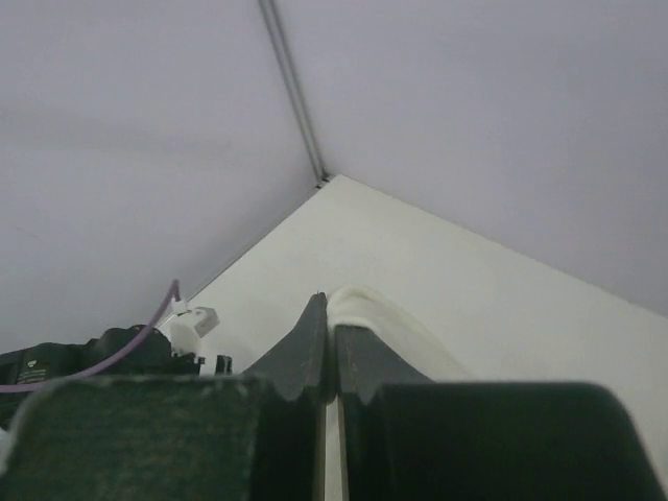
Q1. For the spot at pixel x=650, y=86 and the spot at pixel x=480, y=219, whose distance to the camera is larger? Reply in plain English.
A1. The spot at pixel x=480, y=219 is further.

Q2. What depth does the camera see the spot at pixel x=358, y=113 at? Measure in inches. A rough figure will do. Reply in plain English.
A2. Roughly 33 inches from the viewpoint.

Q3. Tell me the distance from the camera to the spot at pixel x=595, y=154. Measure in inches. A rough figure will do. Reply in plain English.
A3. The camera is 22 inches from the spot at pixel x=595, y=154.

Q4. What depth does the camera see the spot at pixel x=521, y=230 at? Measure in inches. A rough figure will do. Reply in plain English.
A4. 30 inches.

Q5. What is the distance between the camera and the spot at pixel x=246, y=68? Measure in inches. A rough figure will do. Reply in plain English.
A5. It's roughly 32 inches from the lens.

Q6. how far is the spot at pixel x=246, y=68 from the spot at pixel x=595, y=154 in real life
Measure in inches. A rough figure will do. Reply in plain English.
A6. It comes to 25 inches.

